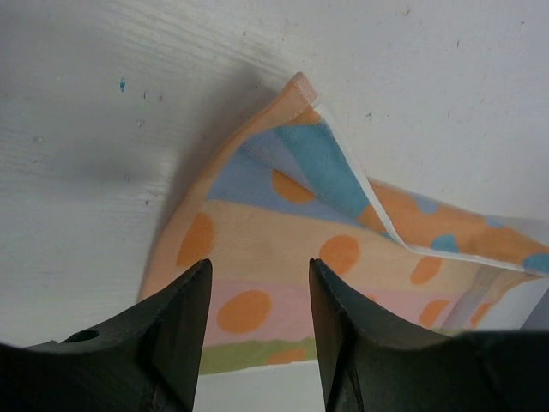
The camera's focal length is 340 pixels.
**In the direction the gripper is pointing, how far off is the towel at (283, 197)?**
3.1 inches

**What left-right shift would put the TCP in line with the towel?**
right 0.4 inches

